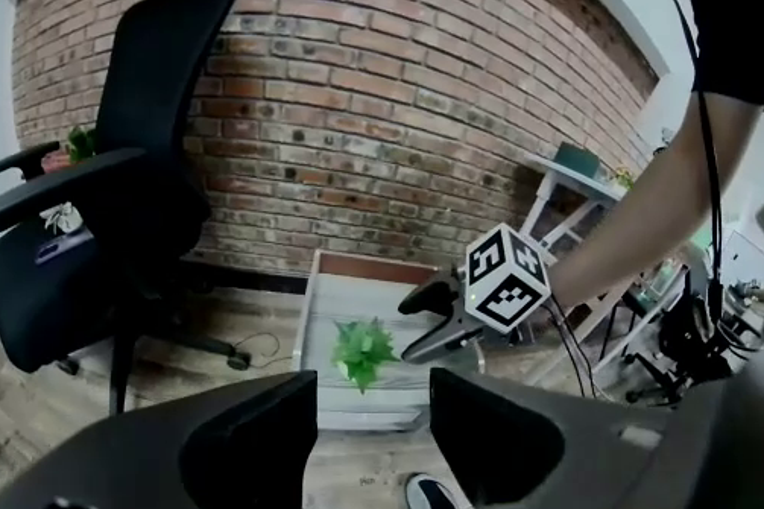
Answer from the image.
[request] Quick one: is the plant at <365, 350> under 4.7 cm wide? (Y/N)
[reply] N
